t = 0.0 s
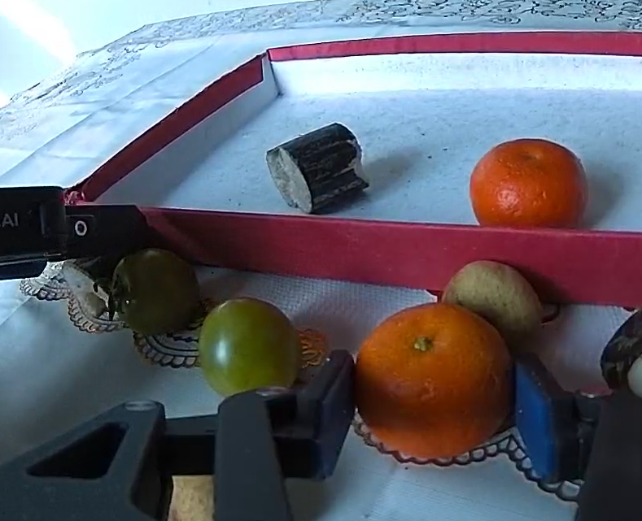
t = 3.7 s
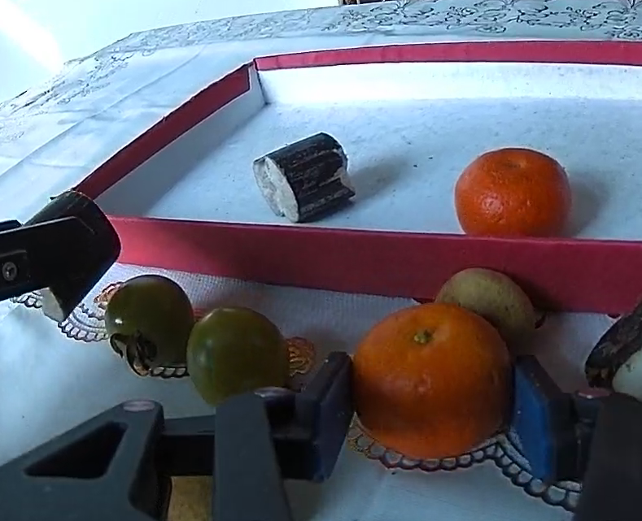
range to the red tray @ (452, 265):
189mm
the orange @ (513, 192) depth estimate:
200mm
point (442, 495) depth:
148mm
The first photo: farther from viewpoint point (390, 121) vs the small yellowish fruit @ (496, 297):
Point (390, 121)
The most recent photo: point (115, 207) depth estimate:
306mm
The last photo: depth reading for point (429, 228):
245mm
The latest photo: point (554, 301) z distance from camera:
182mm
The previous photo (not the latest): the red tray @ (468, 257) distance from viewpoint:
186mm
